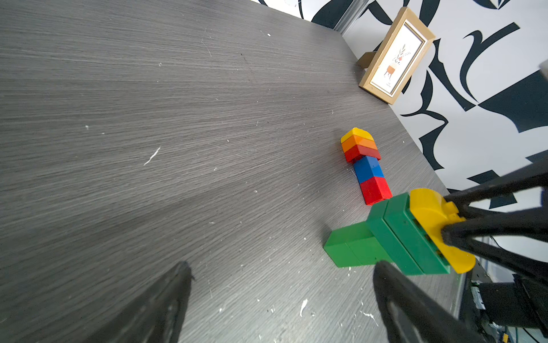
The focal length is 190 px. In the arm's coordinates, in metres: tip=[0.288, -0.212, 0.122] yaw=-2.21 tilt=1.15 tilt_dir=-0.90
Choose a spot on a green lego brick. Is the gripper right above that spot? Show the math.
Green lego brick: at (411, 235)
Where the gripper would land: (220, 288)
Gap right in the image ≈ 0.131 m
Gap up in the image ≈ 0.035 m
Image right, in the arm's axes = (cos(yaw), sin(yaw)) = (cos(-2.21), sin(-2.21)) = (-0.597, -0.803)
Image up, in the arm's axes = (-sin(yaw), cos(yaw)) = (0.803, -0.597)
Move = gap right * image right + gap up * image up = 0.131 * (-0.597, -0.803) + 0.035 * (0.803, -0.597) = (-0.050, -0.126) m
New position = tip + move = (0.288, -0.212) + (-0.050, -0.126) = (0.238, -0.338) m
Distance to move = sqrt((-0.050)^2 + (-0.126)^2) = 0.136 m
Lined up (within 0.02 m)? 0.136 >= 0.02, so no
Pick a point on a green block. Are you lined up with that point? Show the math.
Green block: at (352, 247)
Where the gripper would land: (220, 288)
Gap right in the image ≈ 0.128 m
Gap up in the image ≈ 0.038 m
Image right, in the arm's axes = (cos(yaw), sin(yaw)) = (cos(-2.21), sin(-2.21)) = (-0.597, -0.803)
Image up, in the arm's axes = (-sin(yaw), cos(yaw)) = (0.803, -0.597)
Move = gap right * image right + gap up * image up = 0.128 * (-0.597, -0.803) + 0.038 * (0.803, -0.597) = (-0.046, -0.125) m
New position = tip + move = (0.288, -0.212) + (-0.046, -0.125) = (0.242, -0.337) m
Distance to move = sqrt((-0.046)^2 + (-0.125)^2) = 0.133 m
Lined up (within 0.02 m)? 0.133 >= 0.02, so no
